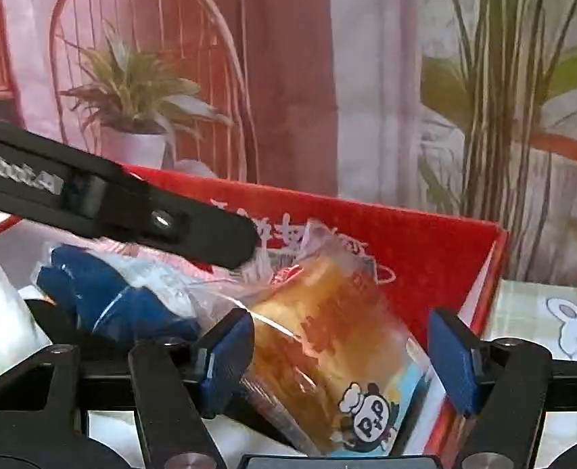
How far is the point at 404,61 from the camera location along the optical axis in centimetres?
46.7

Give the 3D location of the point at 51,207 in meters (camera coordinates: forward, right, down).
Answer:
(0.126, -0.065, -0.006)

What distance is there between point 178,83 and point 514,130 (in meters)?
0.422

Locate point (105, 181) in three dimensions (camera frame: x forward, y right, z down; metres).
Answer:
(0.121, -0.046, -0.013)

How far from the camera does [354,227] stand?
30.3 centimetres

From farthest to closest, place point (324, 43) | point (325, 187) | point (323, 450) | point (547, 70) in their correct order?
point (325, 187) > point (324, 43) > point (547, 70) > point (323, 450)

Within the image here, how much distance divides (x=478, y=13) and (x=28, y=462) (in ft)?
1.528

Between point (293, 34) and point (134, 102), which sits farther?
point (134, 102)

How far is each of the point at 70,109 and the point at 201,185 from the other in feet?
1.841

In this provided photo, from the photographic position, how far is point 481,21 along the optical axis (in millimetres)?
406

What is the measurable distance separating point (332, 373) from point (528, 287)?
0.314 m

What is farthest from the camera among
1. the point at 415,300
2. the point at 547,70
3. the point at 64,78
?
the point at 64,78

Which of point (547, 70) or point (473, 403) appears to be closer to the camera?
point (473, 403)

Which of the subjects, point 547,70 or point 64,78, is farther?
point 64,78

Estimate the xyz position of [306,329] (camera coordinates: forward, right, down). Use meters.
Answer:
(0.196, 0.007, 0.037)

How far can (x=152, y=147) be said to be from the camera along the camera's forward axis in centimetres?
71.6

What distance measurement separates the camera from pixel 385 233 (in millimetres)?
294

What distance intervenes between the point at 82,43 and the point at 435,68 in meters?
0.542

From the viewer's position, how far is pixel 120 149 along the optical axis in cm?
75.8

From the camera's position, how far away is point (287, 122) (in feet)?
1.882

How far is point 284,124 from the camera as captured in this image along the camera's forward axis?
0.577 meters

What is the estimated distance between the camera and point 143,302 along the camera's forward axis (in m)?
0.242

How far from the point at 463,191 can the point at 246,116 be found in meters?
0.272
